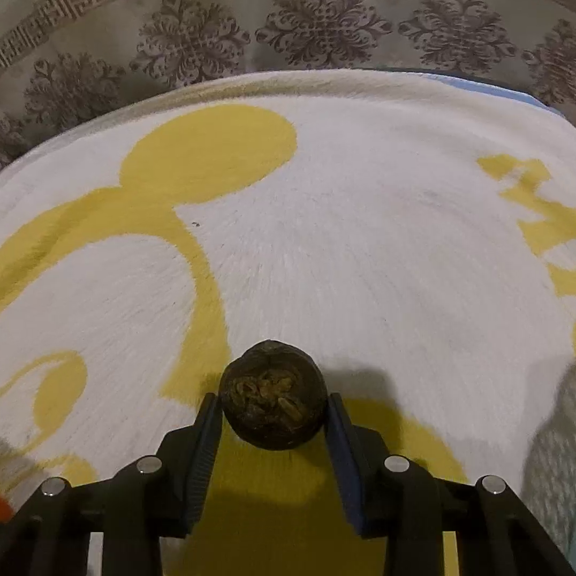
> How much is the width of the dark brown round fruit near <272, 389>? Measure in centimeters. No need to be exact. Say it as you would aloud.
four centimetres
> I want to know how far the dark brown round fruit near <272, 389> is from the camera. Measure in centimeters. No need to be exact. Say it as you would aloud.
eleven centimetres
